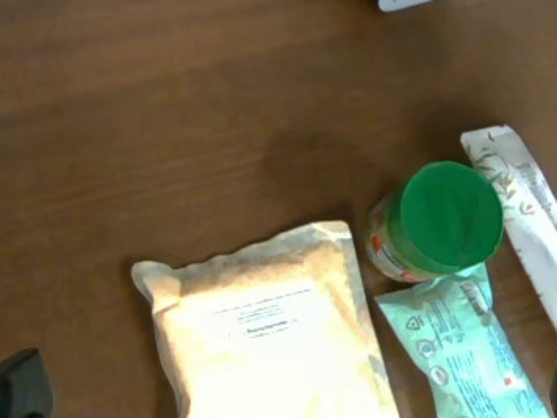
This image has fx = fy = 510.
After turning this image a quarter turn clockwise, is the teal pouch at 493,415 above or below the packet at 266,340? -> below
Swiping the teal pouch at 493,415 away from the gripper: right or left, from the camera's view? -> right
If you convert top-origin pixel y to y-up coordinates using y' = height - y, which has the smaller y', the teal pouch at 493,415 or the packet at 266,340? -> the teal pouch
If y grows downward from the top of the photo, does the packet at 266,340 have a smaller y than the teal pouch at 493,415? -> yes
